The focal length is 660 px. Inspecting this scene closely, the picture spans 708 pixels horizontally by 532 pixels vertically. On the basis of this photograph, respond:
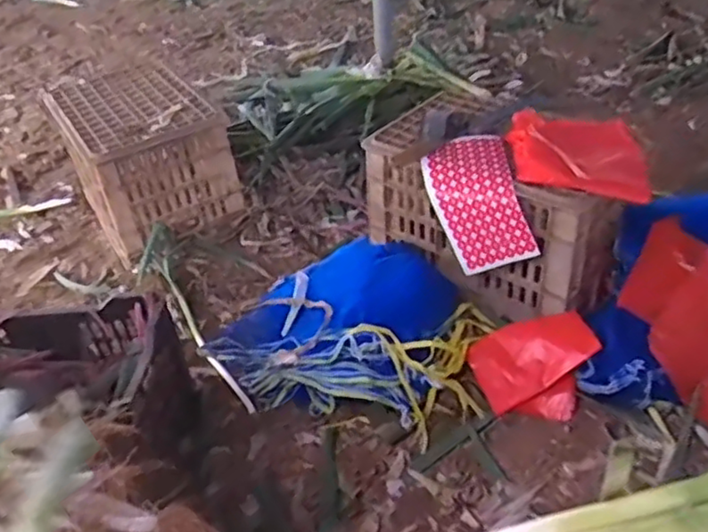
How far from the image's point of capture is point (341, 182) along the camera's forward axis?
1759mm

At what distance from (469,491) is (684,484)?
0.46 m

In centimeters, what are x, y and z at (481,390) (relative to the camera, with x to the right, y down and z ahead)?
(23.3, 22.6, 120.3)

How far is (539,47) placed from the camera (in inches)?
100.41

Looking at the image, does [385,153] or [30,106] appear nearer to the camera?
[385,153]

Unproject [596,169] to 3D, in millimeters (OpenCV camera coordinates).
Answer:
(508, -202, 1384)

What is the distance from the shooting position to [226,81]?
2470mm

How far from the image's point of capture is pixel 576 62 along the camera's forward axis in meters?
2.43

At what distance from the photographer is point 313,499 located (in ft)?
3.54

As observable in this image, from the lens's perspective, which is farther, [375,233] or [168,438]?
[375,233]

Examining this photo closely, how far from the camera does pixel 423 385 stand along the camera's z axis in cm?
117.0

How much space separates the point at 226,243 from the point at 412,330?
23.34 inches

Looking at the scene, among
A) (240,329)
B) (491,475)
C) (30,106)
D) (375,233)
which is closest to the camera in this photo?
(491,475)

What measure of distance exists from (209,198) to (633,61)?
162.4 cm

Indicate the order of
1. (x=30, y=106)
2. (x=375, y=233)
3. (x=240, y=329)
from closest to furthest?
(x=240, y=329) < (x=375, y=233) < (x=30, y=106)

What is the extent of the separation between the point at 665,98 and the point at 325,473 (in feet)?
6.11

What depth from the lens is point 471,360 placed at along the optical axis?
1216 millimetres

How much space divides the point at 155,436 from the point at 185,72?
188.5 cm

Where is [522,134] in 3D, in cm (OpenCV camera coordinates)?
(32.0, -25.0, 125.9)

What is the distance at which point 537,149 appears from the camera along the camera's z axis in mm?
1201

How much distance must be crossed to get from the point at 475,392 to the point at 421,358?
0.406 ft

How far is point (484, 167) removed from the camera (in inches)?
49.03

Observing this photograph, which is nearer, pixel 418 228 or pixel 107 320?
pixel 107 320
